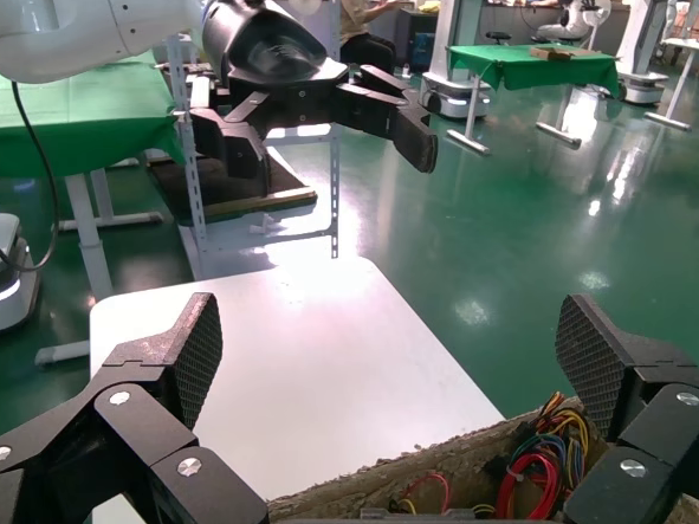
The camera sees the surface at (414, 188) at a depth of 2.892 metres.
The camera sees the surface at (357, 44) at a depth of 3.735 metres.
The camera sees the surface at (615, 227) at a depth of 2.603 metres.
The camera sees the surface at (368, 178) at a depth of 2.997 metres.
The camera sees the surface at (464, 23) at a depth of 3.848 metres.
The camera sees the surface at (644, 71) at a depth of 4.802 metres.
